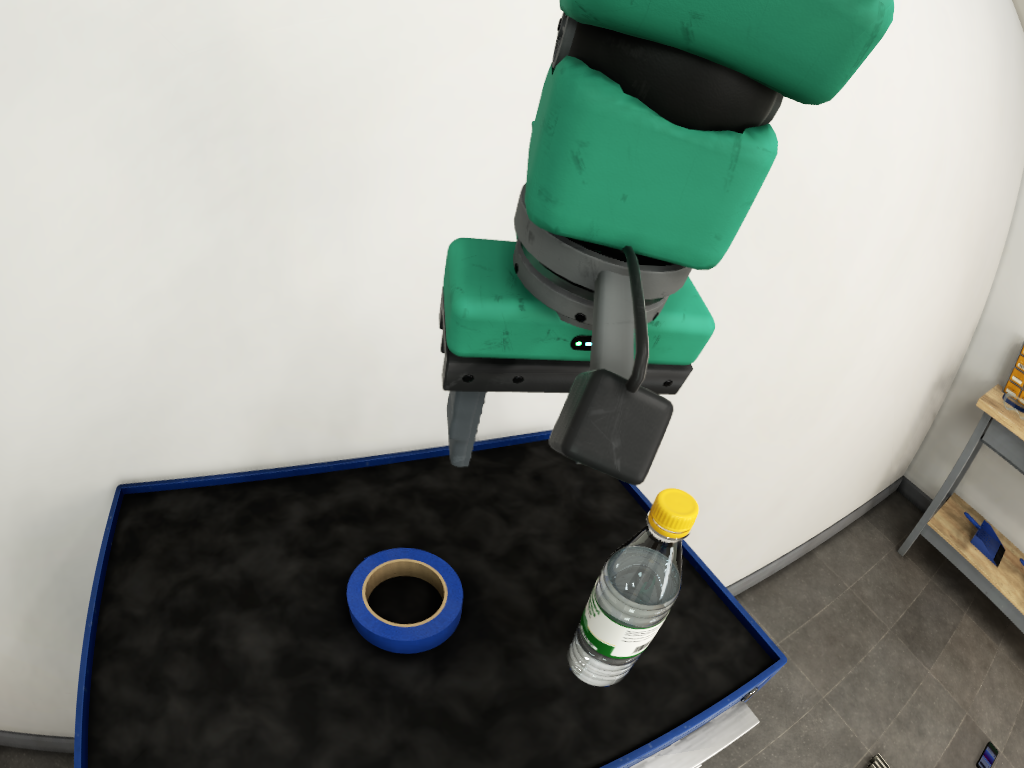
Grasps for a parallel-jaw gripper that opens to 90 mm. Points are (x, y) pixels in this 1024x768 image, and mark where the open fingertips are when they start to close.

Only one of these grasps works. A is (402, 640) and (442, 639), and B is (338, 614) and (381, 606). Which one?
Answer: B

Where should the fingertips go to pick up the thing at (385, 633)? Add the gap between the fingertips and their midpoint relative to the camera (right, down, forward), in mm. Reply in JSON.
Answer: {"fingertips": [[338, 602], [380, 603]], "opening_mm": 42, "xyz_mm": [-149, 214, 426]}

